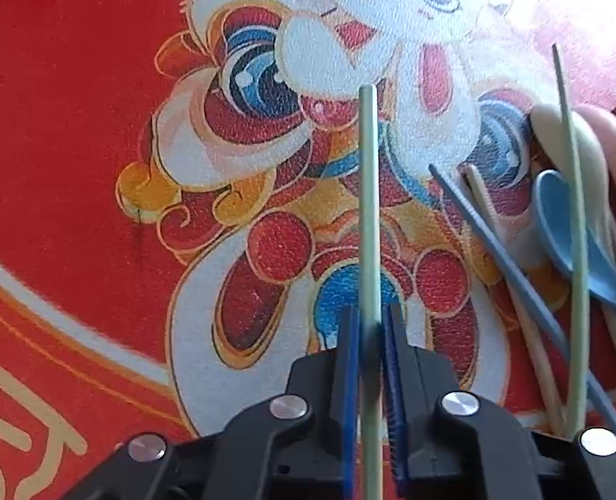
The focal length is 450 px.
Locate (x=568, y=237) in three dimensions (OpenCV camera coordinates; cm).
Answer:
(11.4, -0.4, 17.4)

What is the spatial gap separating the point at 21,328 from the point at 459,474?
0.489ft

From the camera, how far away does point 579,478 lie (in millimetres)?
61

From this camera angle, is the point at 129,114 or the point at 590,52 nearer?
the point at 129,114

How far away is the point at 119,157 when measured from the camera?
165mm

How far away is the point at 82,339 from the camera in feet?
0.472

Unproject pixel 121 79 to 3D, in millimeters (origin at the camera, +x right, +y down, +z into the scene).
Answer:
(-83, -72, 175)

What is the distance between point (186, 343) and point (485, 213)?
0.133 m

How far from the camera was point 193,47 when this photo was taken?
18.6cm

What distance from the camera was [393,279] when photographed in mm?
171

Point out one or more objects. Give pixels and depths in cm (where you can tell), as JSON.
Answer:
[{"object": "red cartoon mat", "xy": [74, 106], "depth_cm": 16.7}, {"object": "pale green chopstick", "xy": [370, 194]}]

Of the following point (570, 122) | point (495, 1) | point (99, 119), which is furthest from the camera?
point (495, 1)

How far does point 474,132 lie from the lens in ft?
0.658

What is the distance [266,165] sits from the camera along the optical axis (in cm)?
17.6

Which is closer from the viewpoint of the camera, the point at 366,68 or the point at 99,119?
the point at 99,119

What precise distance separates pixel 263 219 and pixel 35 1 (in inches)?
6.83

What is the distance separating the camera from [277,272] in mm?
164

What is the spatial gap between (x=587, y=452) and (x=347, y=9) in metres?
0.221
